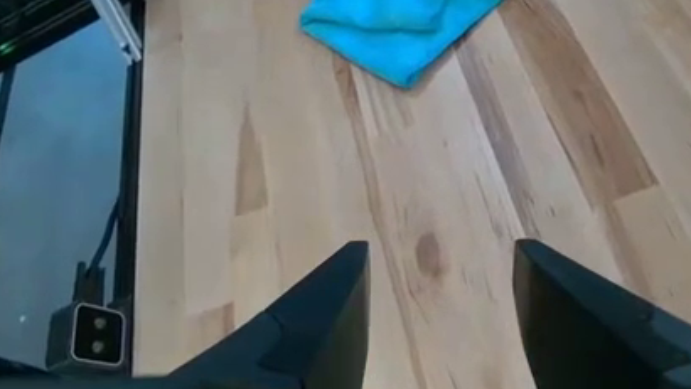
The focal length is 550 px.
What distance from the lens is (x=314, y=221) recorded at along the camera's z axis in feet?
1.409

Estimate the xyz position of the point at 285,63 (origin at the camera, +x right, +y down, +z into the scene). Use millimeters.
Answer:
(-55, -125, 520)

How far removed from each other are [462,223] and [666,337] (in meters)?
0.313

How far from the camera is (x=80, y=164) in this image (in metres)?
2.164

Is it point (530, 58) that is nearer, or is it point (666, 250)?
point (666, 250)

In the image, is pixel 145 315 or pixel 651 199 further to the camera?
pixel 145 315

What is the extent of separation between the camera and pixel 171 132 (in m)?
0.549

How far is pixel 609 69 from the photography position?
0.373 metres

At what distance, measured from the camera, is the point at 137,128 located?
0.573 metres

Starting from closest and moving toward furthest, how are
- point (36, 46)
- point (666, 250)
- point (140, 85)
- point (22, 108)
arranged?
1. point (666, 250)
2. point (140, 85)
3. point (36, 46)
4. point (22, 108)

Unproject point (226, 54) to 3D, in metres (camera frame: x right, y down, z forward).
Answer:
(-0.120, -0.143, 0.564)

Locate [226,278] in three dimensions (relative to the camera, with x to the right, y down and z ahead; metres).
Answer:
(-0.092, 0.066, 0.444)

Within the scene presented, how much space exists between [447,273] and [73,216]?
1.983 metres

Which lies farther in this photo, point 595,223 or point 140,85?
point 140,85

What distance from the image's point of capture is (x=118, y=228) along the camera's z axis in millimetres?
520

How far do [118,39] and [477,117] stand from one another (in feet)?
1.421

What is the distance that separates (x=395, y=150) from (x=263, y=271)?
138mm

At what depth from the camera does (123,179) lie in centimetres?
54.8

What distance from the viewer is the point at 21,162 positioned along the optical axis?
2354mm

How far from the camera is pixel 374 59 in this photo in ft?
1.515

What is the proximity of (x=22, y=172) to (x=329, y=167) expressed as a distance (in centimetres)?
226.2

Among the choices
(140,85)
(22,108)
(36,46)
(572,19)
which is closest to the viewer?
(572,19)

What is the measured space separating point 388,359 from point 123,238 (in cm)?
28.1
